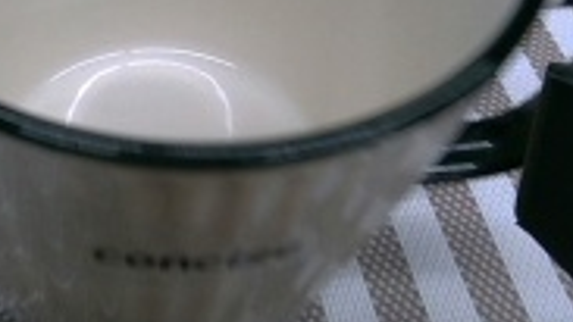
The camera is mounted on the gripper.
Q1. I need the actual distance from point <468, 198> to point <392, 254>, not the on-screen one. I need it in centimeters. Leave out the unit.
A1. 2.6

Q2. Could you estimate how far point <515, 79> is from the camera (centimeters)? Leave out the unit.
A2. 20.1

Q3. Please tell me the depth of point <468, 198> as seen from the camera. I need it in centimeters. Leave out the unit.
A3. 18.0

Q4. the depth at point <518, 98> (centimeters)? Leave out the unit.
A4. 19.8

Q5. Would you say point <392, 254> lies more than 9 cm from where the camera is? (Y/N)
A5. Y

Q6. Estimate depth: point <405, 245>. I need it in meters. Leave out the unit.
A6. 0.170

